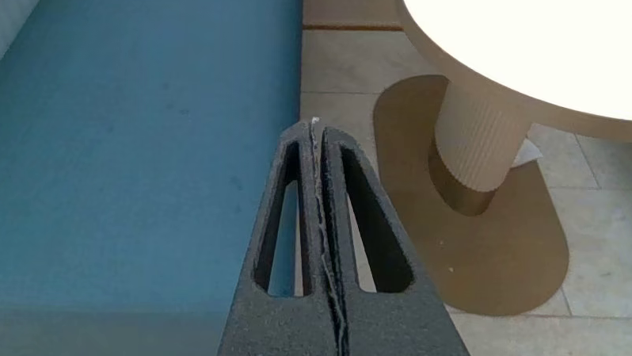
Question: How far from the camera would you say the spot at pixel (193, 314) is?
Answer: 521 mm or so.

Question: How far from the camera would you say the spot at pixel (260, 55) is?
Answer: 802 mm or so.

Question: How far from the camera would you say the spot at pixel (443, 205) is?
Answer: 1216 mm or so.

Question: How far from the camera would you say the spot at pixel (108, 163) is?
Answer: 638 mm or so.

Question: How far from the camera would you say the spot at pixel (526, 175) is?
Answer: 1283 mm or so.

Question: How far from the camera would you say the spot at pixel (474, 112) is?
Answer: 1015 mm or so.

